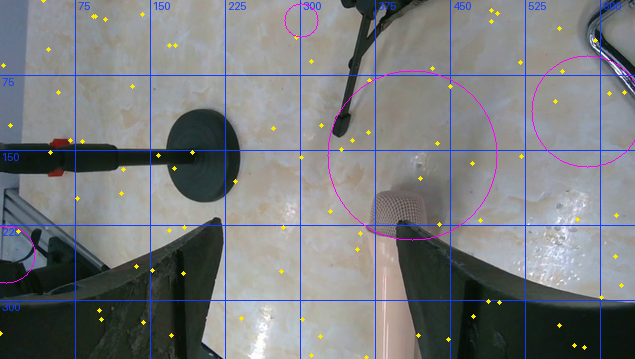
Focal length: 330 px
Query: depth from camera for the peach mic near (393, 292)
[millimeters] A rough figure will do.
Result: 254
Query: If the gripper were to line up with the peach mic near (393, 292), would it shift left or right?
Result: right
